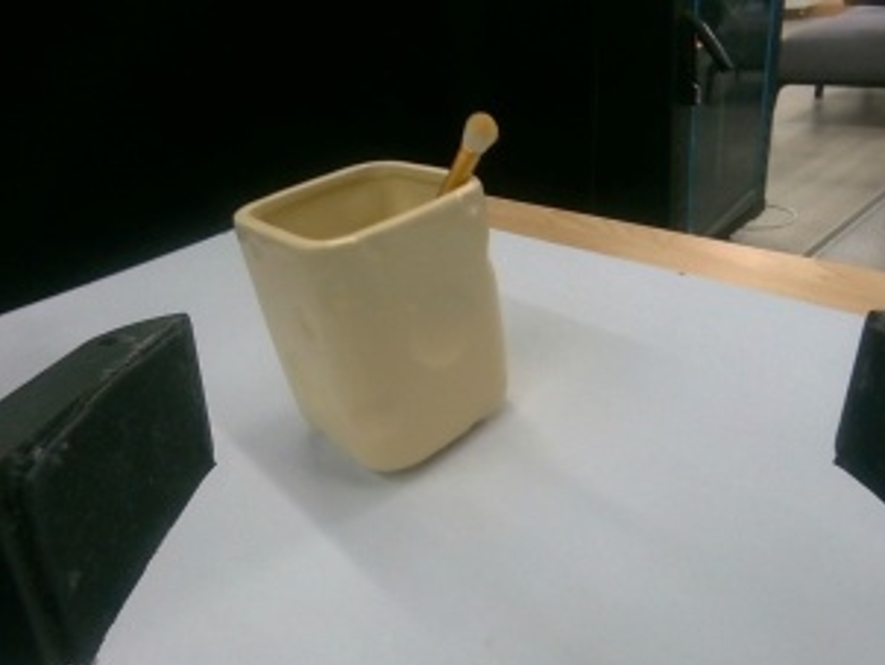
Looking through the camera, how would the thin wooden stick near <470, 147> have to move, left/right, up/down and forward/back, to end up at the cream square cup near <382, 311>?
[A] left 1.3 inches / up 2.6 inches / back 0.8 inches [B] right 1.3 inches / up 2.6 inches / back 0.8 inches [C] left 1.3 inches / down 2.6 inches / back 0.8 inches [D] right 1.3 inches / down 2.6 inches / back 0.8 inches
[C]
Is the cream square cup too wide to fit between gripper fingers that open to 2 inches?
[A] Yes [B] No
[A]
